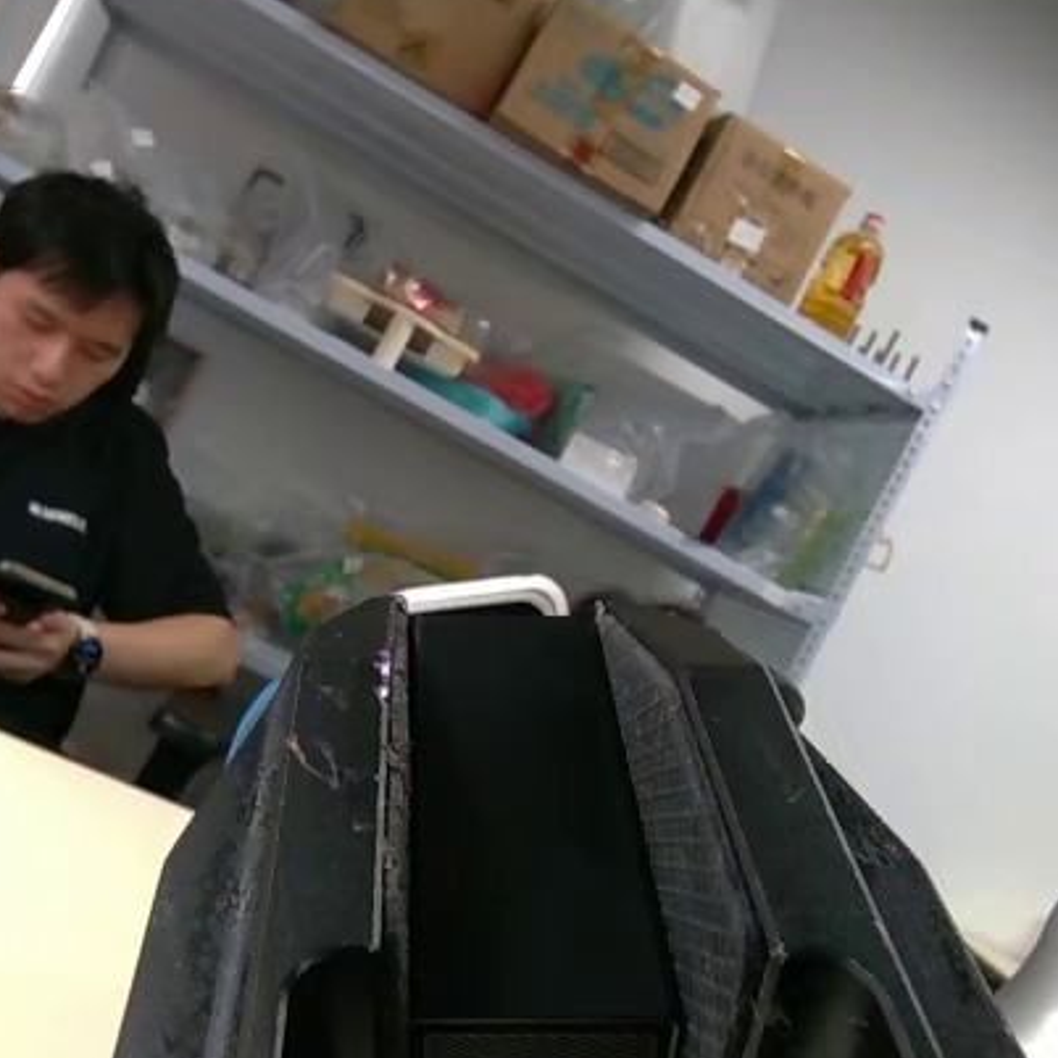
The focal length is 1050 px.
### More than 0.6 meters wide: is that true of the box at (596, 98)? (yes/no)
No

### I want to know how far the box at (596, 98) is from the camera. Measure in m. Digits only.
1.40

